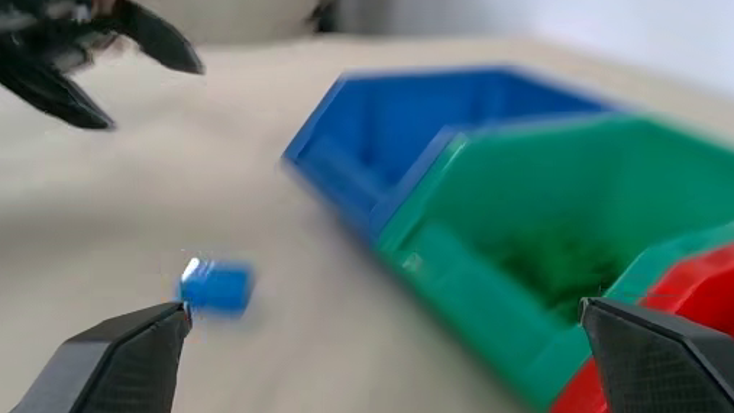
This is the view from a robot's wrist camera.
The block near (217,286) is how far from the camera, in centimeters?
26.4 cm
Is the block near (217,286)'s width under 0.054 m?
Yes
